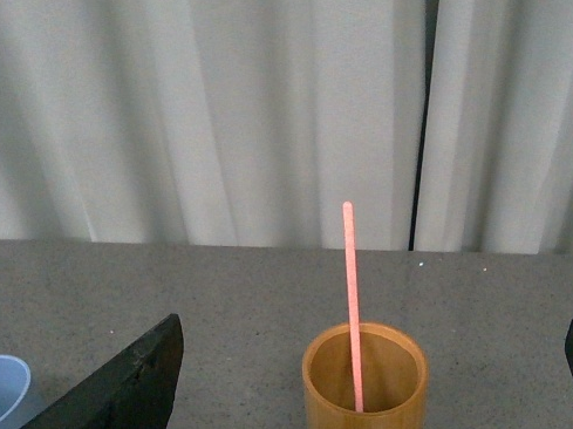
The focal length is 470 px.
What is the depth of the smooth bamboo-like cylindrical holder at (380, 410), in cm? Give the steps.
Physical size: about 7.3 cm
Edge pixels: (306, 410), (424, 410)
Size in the image = 424 - 306 = 118 px
Distance = focal length * physical size / size in the image = 470 * 7.3 / 118 = 29.1 cm
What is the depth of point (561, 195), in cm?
61.9
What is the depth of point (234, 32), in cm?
52.0
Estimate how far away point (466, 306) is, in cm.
54.6
